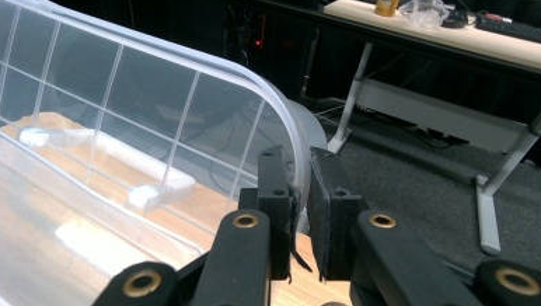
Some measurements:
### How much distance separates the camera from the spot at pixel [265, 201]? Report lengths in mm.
79

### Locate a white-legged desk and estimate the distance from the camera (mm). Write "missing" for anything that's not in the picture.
[464, 45], 823 millimeters

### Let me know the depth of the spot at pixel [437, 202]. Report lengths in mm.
1407

